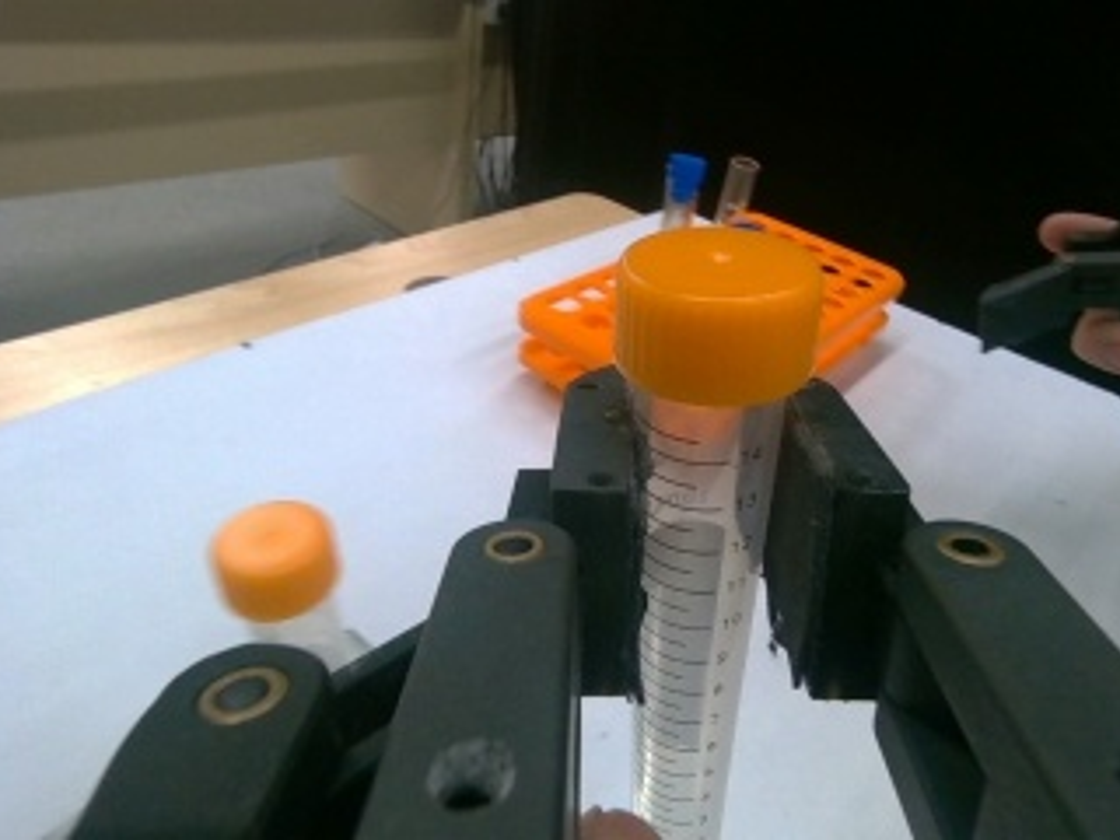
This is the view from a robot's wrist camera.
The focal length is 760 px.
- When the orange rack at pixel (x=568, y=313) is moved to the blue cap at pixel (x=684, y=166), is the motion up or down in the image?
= up
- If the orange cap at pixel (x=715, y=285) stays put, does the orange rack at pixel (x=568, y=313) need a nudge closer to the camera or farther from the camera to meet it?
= closer
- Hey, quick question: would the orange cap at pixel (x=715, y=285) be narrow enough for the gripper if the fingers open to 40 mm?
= yes
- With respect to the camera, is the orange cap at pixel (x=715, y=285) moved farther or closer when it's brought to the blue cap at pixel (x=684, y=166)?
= farther
